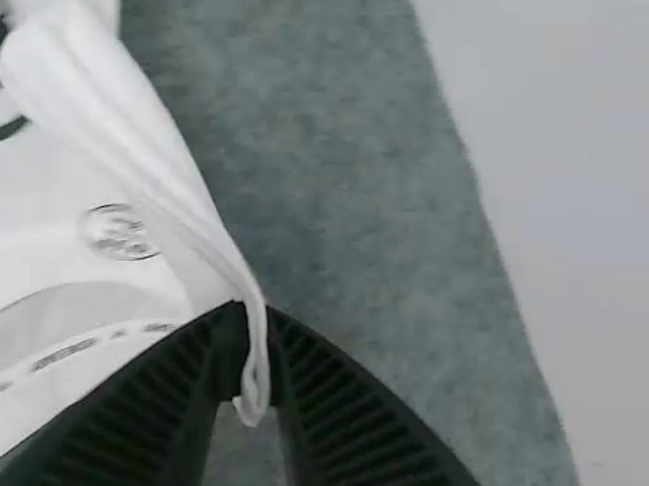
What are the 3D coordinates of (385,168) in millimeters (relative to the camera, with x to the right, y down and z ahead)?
(33, -40, 333)

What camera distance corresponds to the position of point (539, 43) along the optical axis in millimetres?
304

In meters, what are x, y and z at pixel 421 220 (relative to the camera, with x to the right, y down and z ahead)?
(0.055, -0.013, 0.353)

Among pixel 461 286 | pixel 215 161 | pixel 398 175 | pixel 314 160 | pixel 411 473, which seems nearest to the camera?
pixel 411 473

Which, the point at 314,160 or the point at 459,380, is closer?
the point at 314,160

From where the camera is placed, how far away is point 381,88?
1.067 ft

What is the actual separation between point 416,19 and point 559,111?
0.090m

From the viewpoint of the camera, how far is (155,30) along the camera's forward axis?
0.250 metres

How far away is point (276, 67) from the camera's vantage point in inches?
11.25

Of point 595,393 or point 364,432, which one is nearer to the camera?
point 364,432

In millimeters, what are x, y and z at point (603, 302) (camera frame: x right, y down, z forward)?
(160, 34, 366)

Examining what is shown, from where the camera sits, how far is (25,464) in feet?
0.268

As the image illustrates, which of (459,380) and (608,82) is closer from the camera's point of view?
(608,82)

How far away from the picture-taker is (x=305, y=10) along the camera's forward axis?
0.956 ft

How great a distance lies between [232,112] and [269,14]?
1.96 inches

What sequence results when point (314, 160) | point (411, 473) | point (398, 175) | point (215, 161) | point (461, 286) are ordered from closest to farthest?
1. point (411, 473)
2. point (215, 161)
3. point (314, 160)
4. point (398, 175)
5. point (461, 286)

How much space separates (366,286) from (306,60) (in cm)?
12.2

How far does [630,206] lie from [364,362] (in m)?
0.158

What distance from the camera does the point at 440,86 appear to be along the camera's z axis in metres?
0.351

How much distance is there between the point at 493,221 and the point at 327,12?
16.7 centimetres

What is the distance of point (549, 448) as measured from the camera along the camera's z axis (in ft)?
1.482

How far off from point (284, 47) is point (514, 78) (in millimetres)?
123

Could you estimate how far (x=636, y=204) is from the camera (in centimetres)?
31.7
